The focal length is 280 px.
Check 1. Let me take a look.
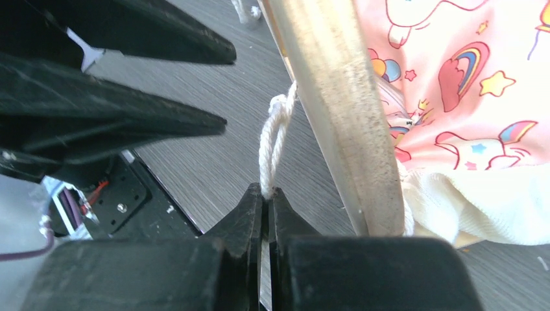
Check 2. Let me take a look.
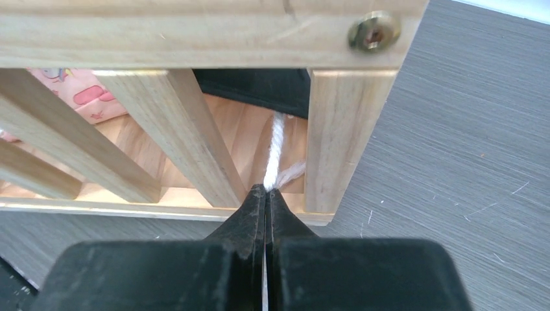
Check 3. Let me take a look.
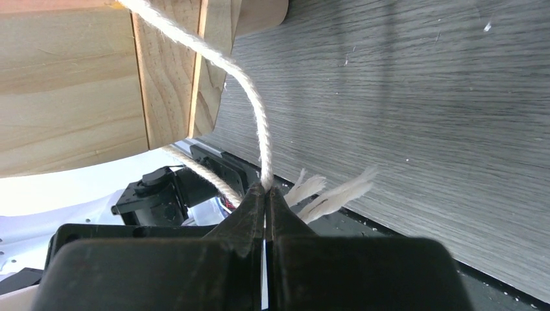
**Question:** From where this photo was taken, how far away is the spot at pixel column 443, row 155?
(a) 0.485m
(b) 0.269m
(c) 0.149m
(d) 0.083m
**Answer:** c

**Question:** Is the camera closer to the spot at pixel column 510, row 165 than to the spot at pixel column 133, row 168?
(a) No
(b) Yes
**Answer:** b

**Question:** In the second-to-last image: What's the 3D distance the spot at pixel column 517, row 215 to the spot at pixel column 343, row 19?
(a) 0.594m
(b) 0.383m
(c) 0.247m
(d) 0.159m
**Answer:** b

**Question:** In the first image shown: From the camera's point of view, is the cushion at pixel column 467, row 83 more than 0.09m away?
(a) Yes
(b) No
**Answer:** a

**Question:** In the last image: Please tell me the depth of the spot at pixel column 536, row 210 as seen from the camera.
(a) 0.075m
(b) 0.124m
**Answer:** b

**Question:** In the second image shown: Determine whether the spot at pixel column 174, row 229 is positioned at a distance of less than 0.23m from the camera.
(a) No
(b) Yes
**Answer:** a

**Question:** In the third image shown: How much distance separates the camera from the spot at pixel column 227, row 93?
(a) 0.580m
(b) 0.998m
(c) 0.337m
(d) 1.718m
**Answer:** c

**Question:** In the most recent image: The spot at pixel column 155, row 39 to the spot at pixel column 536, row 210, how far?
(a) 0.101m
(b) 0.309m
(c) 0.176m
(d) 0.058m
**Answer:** c

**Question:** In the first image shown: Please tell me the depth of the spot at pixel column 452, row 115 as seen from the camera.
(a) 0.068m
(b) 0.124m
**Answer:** b

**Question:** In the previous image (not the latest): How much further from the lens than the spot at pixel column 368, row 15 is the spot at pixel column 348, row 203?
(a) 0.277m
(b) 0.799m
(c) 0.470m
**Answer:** a

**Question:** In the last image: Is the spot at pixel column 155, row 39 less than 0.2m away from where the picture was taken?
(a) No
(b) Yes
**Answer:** b

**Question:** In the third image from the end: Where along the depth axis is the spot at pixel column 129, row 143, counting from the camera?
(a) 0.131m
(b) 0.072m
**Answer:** a

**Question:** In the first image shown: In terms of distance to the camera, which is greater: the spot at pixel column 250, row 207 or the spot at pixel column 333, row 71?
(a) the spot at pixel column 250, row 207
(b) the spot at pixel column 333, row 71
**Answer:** a

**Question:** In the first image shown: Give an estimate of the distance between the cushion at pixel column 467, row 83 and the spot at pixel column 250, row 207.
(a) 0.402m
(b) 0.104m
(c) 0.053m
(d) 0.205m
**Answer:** b

